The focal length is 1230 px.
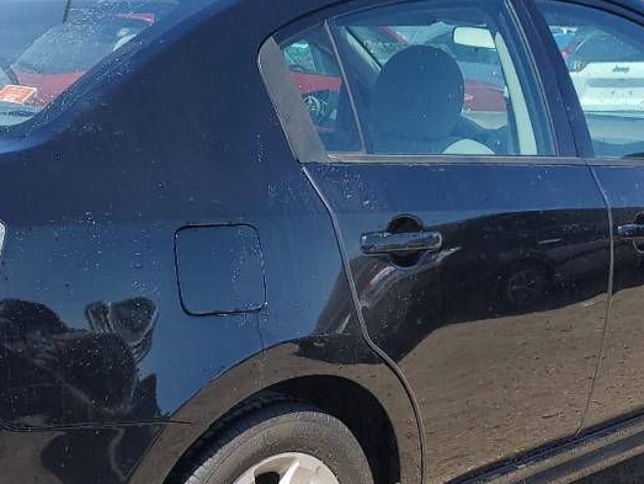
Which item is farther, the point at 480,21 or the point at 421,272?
the point at 480,21

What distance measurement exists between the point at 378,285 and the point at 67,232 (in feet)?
2.67

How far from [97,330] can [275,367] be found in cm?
44

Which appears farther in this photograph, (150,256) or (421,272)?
(421,272)

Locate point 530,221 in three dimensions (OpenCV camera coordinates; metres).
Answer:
(0.54, -0.05, 3.23)

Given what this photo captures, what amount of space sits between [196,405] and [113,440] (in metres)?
0.19

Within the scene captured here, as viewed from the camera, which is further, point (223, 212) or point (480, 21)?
point (480, 21)

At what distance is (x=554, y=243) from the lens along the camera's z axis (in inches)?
130

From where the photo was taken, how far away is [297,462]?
2705 mm

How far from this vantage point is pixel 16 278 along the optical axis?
7.23ft

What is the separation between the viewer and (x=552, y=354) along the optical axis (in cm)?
335

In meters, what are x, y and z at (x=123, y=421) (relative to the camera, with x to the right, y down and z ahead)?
(-0.38, 0.34, 2.32)

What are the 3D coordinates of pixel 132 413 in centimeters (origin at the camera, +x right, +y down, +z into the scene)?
(-36, 33, 233)

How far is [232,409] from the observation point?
2556mm

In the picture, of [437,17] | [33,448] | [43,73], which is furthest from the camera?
[437,17]

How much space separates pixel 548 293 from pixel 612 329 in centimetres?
37

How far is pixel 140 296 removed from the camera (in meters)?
2.35

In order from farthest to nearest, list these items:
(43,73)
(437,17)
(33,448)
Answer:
1. (437,17)
2. (43,73)
3. (33,448)

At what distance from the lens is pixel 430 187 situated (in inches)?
118

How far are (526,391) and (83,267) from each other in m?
1.46

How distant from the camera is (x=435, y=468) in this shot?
310cm

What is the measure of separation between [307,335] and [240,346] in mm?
195

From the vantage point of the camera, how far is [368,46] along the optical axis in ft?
10.1
